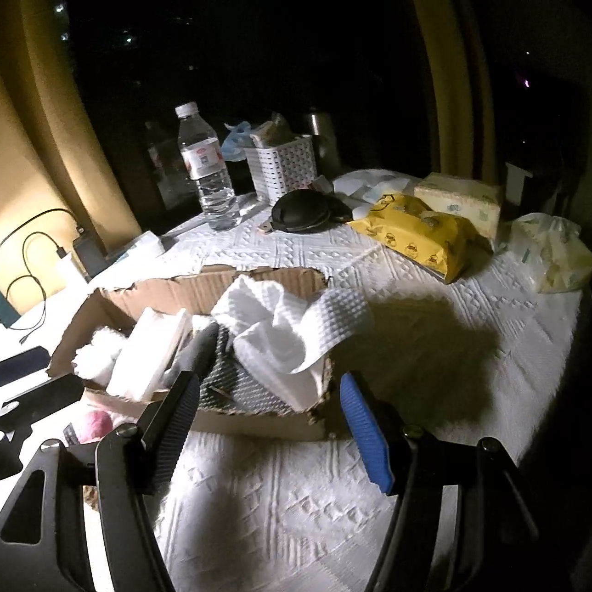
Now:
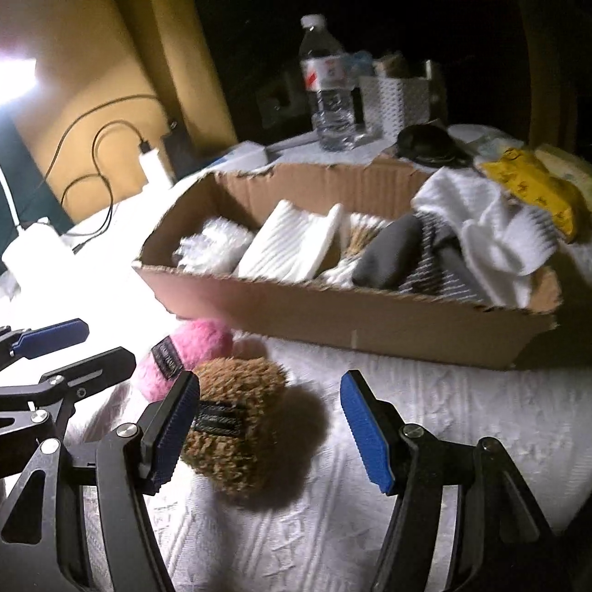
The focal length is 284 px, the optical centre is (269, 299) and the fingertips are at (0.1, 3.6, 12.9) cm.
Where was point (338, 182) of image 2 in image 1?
[180, 290]
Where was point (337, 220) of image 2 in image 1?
[182, 322]
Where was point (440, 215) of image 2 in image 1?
[229, 325]
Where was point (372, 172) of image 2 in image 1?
[203, 279]
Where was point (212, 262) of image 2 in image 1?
[97, 368]
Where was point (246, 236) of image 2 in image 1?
[121, 341]
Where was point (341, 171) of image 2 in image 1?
[180, 282]
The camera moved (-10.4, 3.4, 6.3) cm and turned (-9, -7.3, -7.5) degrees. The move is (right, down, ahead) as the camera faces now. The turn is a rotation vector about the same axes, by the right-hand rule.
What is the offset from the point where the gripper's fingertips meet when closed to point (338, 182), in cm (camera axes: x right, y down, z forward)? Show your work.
In image 1: (180, 290)
Lens distortion: too large to triangulate
Depth ~ 21.1 cm
Right of the camera ~ 5.5 cm
Down from the camera ~ -9.5 cm
Offset = (right, down, depth) - fingertips = (5.5, -9.5, 21.1) - (0.1, 3.6, 12.9) = (5.4, -13.1, 8.2) cm
If I closed now, would that point be between the fingertips? no
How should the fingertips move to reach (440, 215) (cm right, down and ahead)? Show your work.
In image 1: (229, 325)
Lens distortion: too large to triangulate
Depth ~ 14.0 cm
Right of the camera ~ 10.1 cm
Down from the camera ~ -5.0 cm
Offset = (right, down, depth) - fingertips = (10.1, -5.0, 14.0) - (0.1, 3.6, 12.9) = (10.0, -8.6, 1.1) cm
If I closed now, would that point be between the fingertips? no
